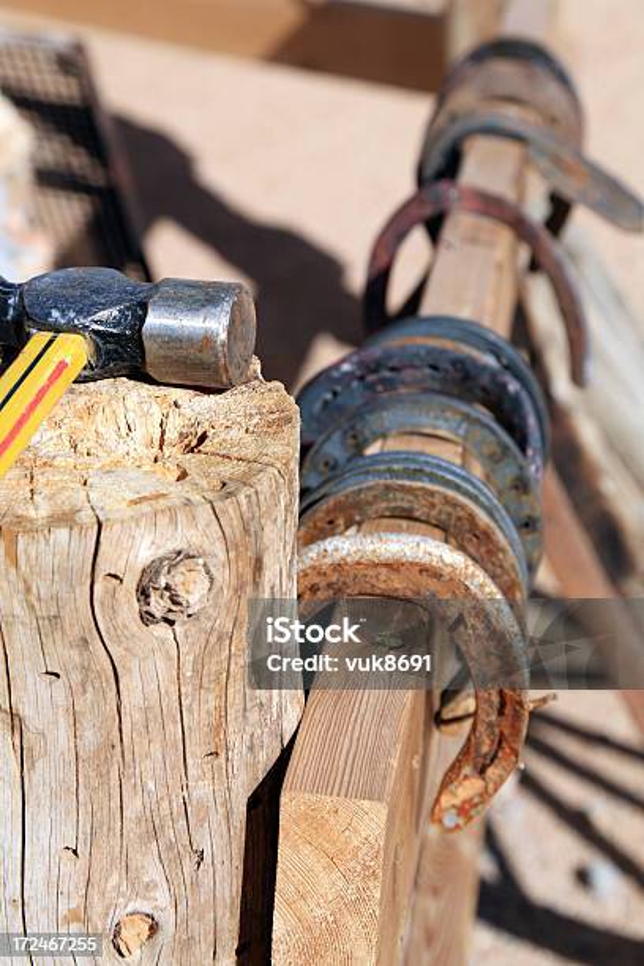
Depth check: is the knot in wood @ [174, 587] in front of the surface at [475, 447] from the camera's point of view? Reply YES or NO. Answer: YES.
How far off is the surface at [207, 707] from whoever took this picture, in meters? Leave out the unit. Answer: 0.852
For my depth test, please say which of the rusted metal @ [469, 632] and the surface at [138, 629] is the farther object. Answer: rusted metal @ [469, 632]
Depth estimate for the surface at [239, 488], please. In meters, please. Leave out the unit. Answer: 0.826
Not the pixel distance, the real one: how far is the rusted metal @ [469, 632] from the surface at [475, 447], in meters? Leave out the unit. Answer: 0.151
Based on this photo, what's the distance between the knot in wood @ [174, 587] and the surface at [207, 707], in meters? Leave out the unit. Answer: 0.066
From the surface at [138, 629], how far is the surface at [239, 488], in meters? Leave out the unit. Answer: 0.069
